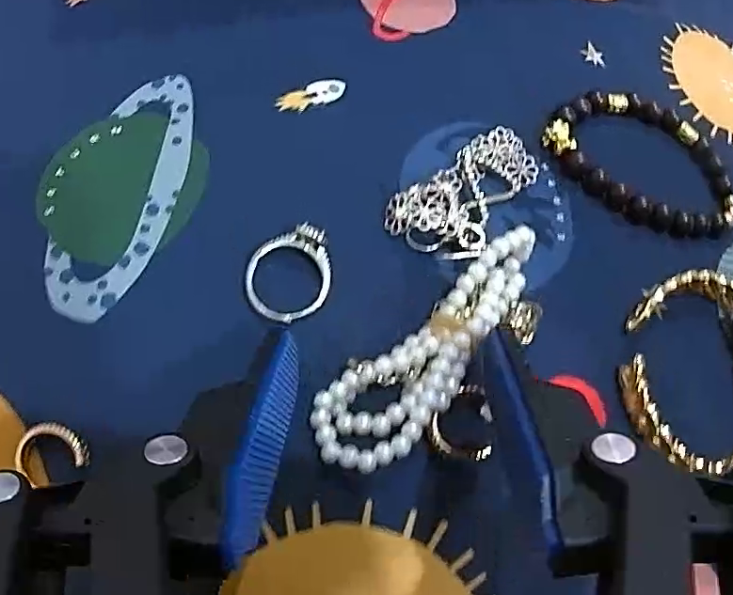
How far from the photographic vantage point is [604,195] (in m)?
0.162

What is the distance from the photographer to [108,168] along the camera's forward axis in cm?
14.0

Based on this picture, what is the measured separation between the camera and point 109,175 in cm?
14.0

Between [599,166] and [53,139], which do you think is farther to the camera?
[599,166]

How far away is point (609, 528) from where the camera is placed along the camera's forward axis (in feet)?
0.232

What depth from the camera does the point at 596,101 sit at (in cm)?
17.2

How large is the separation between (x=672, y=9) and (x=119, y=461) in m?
0.267

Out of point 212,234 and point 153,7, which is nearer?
point 212,234

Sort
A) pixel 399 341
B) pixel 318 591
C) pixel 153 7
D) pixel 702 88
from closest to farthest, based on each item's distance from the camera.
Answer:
1. pixel 318 591
2. pixel 399 341
3. pixel 153 7
4. pixel 702 88

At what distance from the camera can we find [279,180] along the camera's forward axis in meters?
0.148

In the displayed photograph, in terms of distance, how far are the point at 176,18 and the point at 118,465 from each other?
0.467 ft

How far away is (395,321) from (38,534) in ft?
0.305

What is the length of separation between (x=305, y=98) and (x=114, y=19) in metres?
0.072

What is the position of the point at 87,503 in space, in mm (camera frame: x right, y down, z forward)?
(-40, 32, 74)

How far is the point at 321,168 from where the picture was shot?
5.94 inches

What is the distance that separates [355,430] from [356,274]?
39 mm

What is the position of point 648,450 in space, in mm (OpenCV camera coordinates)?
(42, 25, 79)

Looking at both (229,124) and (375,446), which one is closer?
(375,446)

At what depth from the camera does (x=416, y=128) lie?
0.527 feet

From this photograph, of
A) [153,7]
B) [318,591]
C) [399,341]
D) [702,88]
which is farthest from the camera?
[702,88]

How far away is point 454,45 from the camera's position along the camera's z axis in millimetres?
176

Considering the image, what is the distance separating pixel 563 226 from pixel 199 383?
0.348 ft

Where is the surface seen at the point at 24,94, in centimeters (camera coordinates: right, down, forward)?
(-10.4, -5.6, 14.4)
